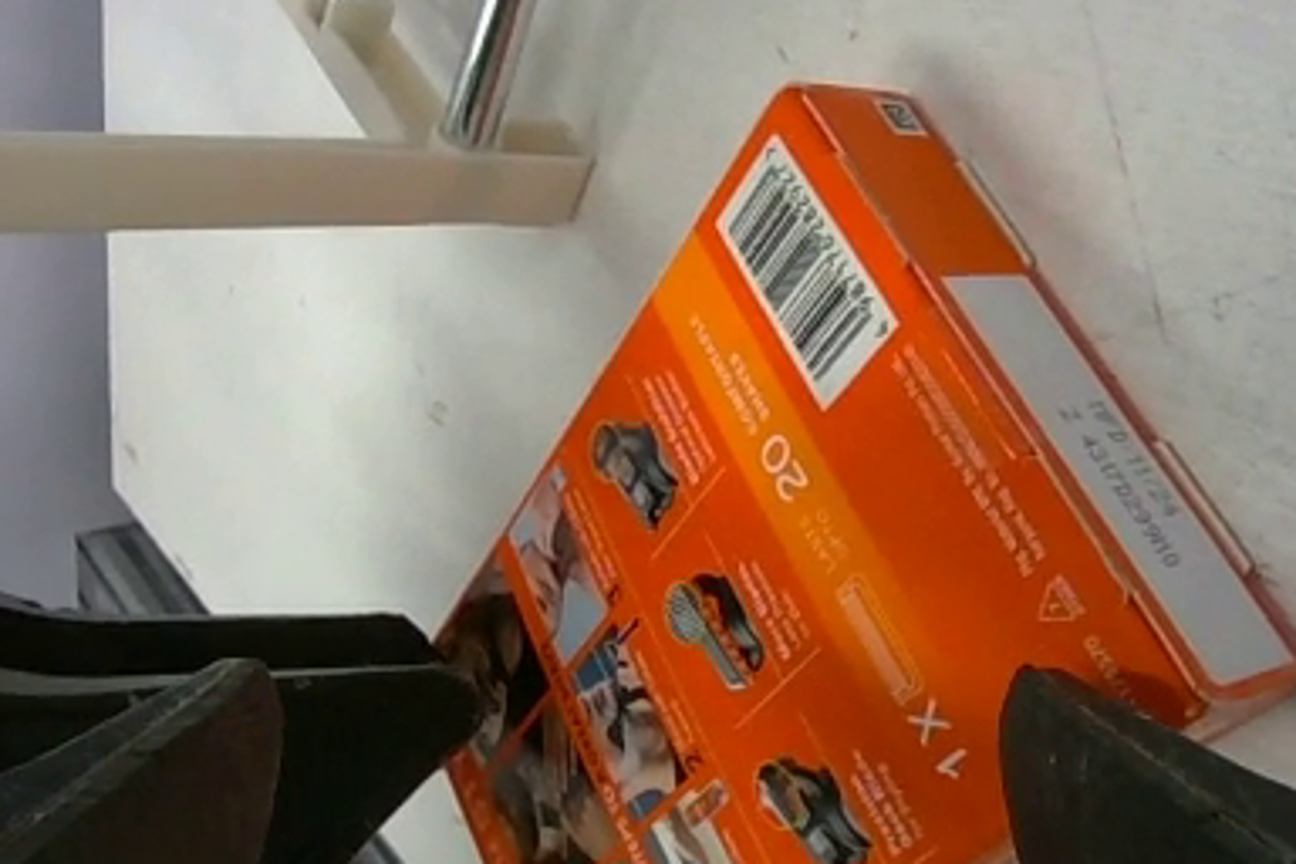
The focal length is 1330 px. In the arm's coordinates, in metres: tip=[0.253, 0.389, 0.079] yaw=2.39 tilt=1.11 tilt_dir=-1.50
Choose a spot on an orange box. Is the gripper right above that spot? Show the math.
Orange box: pixel (852, 484)
Where the gripper would land: (897, 608)
Gap right in the image ≈ -0.009 m
Gap up in the image ≈ 0.015 m
Image right, in the arm's axes = (cos(yaw), sin(yaw)) = (cos(2.39), sin(2.39)) = (-0.731, 0.683)
Image up, in the arm's axes = (-sin(yaw), cos(yaw)) = (-0.683, -0.731)
Move = gap right × image right + gap up × image up = -0.009 × (-0.731, 0.683) + 0.015 × (-0.683, -0.731) = (-0.004, -0.017) m
New position = tip + move = (0.253, 0.389) + (-0.004, -0.017) = (0.249, 0.372) m
Distance to move = √((-0.004)² + (-0.017)²) = 0.017 m
Lined up (within 0.02 m)? 0.017 < 0.02, so yes
